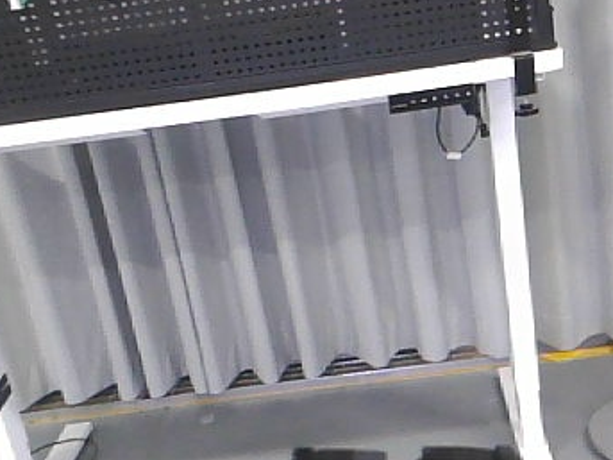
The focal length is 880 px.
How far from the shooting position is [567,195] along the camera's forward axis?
2.03 metres

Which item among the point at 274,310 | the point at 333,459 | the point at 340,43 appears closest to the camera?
the point at 333,459

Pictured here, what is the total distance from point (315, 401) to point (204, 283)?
38.8cm

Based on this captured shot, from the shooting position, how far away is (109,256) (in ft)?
7.06

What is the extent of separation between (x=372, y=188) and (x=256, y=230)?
0.954ft

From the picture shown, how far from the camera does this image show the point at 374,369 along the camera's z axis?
2.19 m

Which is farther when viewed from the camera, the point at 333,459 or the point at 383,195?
the point at 383,195

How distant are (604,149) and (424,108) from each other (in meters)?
0.86

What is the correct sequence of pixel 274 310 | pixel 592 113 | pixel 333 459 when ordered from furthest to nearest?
pixel 274 310 → pixel 592 113 → pixel 333 459

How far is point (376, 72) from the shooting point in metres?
1.31

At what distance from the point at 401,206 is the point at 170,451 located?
0.77m

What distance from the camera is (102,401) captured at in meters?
2.28

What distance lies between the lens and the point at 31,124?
4.443 ft

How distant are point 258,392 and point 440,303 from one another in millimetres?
504

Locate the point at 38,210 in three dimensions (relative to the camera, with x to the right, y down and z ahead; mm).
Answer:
(-621, -43, 2168)

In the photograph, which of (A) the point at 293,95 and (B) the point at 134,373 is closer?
(A) the point at 293,95

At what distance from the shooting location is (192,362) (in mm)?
2195

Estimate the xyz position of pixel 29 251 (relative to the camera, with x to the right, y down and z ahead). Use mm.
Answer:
(-645, 53, 2174)

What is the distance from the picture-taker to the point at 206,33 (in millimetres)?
1313

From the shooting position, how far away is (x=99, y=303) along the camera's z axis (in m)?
2.18

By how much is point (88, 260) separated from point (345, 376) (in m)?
0.67

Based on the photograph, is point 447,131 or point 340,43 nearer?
point 340,43

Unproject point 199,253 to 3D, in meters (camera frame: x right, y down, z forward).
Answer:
(-0.250, 0.056, 2.126)
